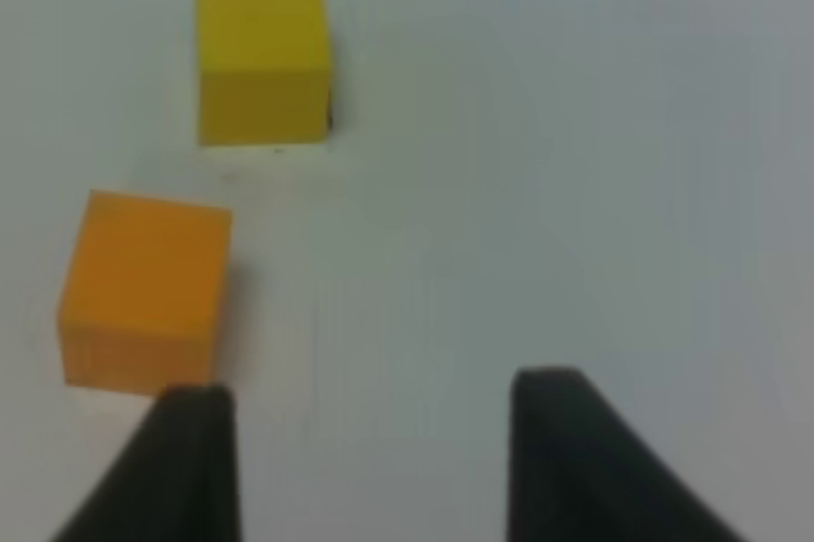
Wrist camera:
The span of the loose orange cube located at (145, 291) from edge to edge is 4.2 cm.
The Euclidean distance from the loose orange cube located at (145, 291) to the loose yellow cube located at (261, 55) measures 8.5 cm.
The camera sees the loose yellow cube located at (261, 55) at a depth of 40.2 cm.
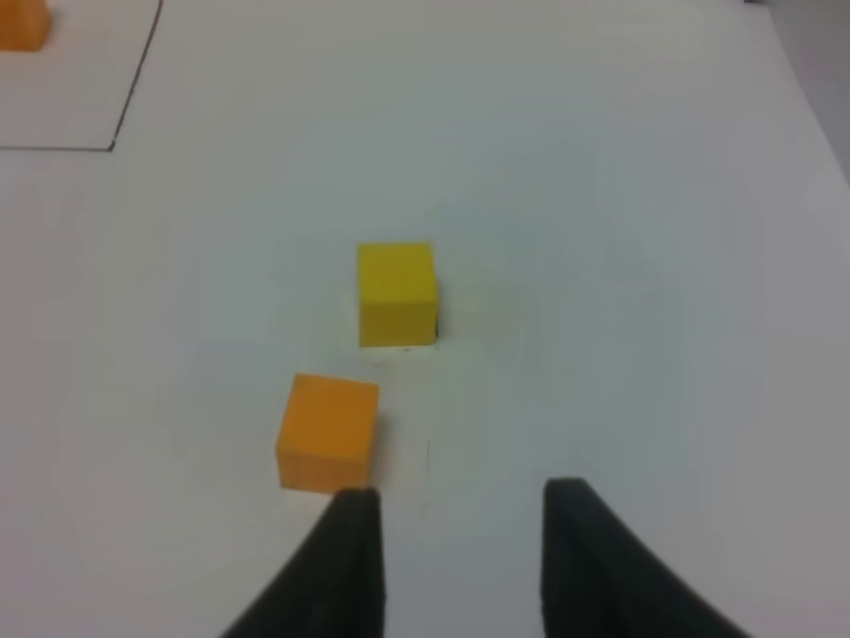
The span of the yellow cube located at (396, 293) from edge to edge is 4.0 cm.
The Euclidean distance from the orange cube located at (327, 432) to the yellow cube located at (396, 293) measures 8.5 cm.
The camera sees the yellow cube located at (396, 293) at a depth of 40.2 cm.
